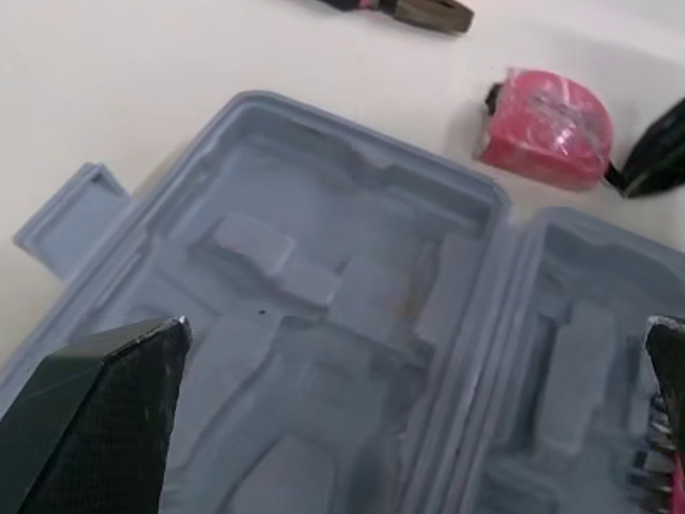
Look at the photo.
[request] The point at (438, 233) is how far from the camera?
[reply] 26.4 cm
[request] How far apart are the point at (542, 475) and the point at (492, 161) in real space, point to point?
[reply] 15.0 cm
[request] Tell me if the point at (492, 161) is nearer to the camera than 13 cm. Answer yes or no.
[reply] No
